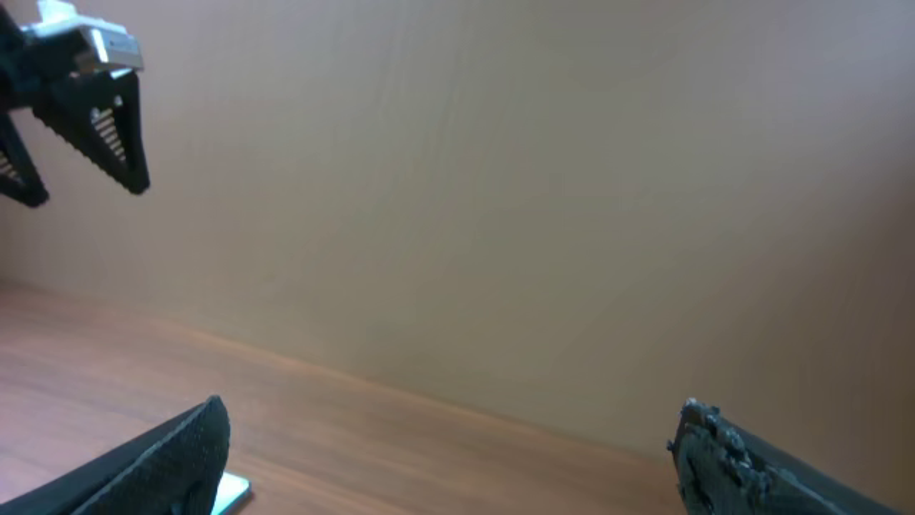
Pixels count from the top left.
1. To center the phone on the gripper's axis, what sideways and vertical motion is required?
Left 19.9 centimeters, down 29.5 centimeters
